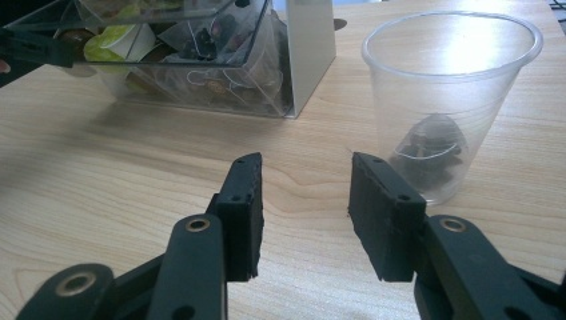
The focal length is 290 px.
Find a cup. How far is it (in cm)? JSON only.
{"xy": [446, 56], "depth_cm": 16.1}
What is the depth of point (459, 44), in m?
0.15
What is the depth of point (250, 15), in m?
0.26
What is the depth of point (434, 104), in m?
0.12
